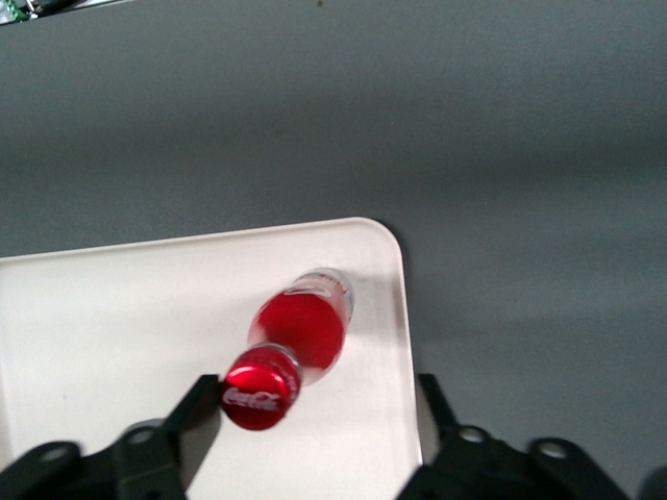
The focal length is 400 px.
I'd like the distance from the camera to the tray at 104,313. Maybe 13.7 inches.
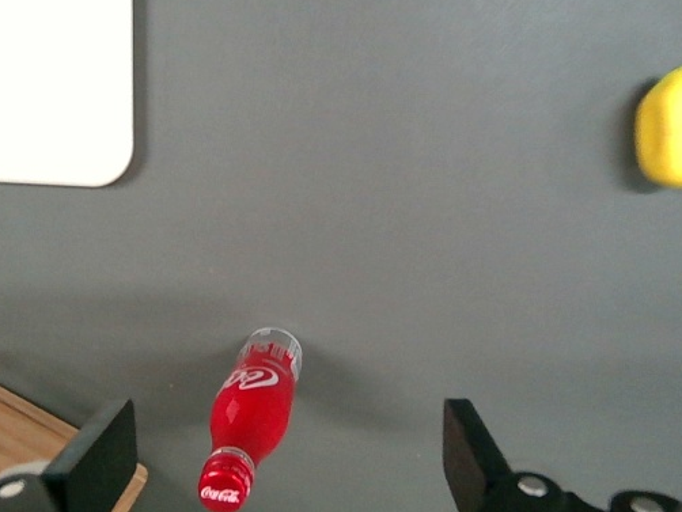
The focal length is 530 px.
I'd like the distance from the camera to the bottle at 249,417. Maybe 12.6 inches.
